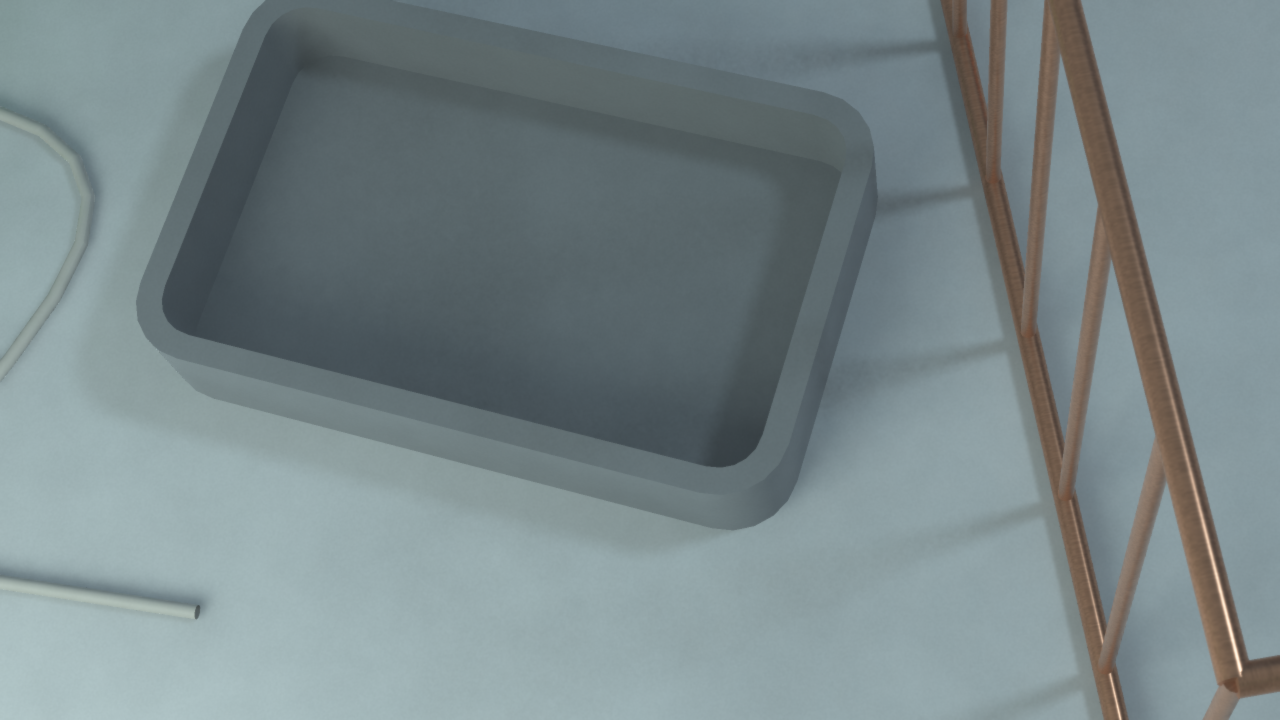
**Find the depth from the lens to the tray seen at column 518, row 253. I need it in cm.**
That's 61.8 centimetres.

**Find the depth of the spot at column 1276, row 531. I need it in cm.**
That's 56.6 centimetres.

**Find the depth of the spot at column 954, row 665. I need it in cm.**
That's 56.5 centimetres.

